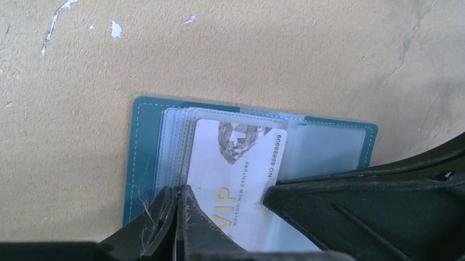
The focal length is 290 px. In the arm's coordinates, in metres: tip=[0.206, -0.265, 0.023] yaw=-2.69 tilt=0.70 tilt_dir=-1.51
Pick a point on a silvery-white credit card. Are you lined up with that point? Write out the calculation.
Silvery-white credit card: pixel (237, 152)
Spot straight below the gripper: (171, 183)
Error right in the picture: about 0.034 m
Error up in the picture: about 0.018 m
Picture right, in the arm's axes = (cos(yaw), sin(yaw)) = (cos(-2.69), sin(-2.69)) = (-0.900, -0.436)
Picture up, in the arm's axes = (-sin(yaw), cos(yaw)) = (0.436, -0.900)
Move = error right * picture right + error up * picture up = 0.034 * (-0.900, -0.436) + 0.018 * (0.436, -0.900) = (-0.023, -0.031) m
New position = tip + move = (0.206, -0.265) + (-0.023, -0.031) = (0.183, -0.296) m
Length of the move = sqrt((-0.023)^2 + (-0.031)^2) = 0.039 m
Lined up (within 0.02 m)? 0.039 >= 0.02, so no
